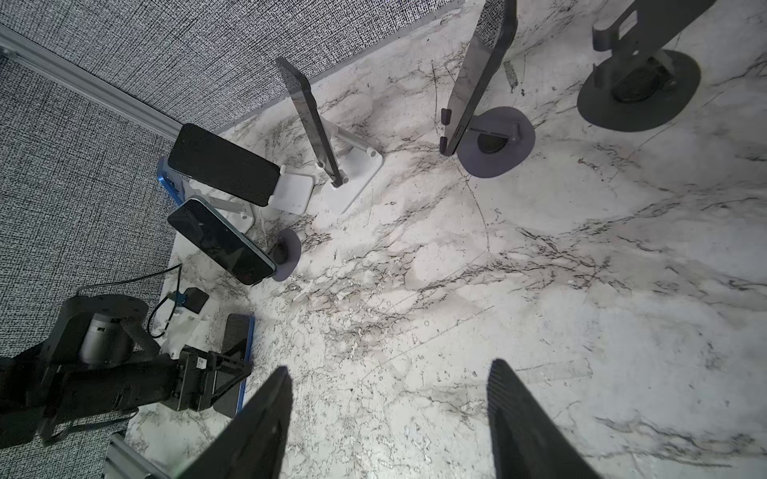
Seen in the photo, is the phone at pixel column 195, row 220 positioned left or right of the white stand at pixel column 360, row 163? left
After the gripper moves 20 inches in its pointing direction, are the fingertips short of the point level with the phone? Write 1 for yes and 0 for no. 0
